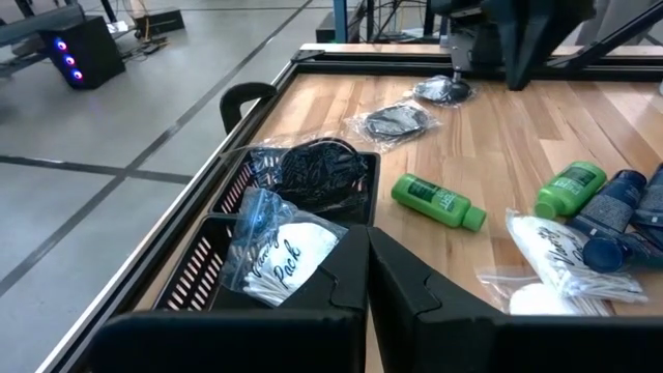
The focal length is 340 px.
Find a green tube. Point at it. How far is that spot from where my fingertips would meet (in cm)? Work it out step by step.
Where the fingertips would meet: pixel (364, 247), depth ≈ 11.0 cm
Green tube: pixel (440, 203), depth ≈ 35.6 cm
Forward = object depth - fingertip depth = 35.6 - 11.0 = 24.6 cm
Right of the fingertips ≈ 10.4 cm
Down from the fingertips ≈ -0.3 cm
Distance = √(forward² + right² + down²) = √(24.6² + 10.4² + (-0.3)²) = 26.7 cm
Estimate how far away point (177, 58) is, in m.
3.744
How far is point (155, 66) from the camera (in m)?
3.616
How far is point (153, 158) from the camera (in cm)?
223.9
